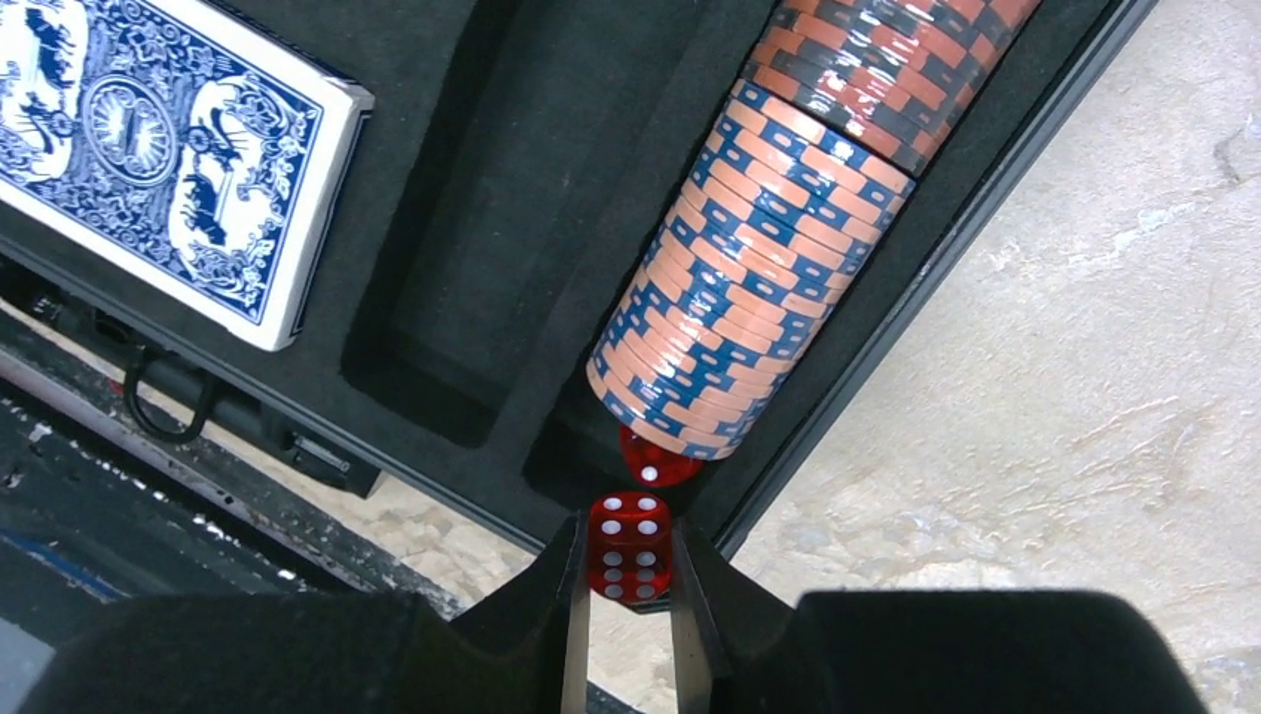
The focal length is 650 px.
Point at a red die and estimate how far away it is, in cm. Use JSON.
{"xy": [628, 536], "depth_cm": 13.2}
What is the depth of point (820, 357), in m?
0.141
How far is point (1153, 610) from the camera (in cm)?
20.3
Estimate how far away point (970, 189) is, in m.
0.125
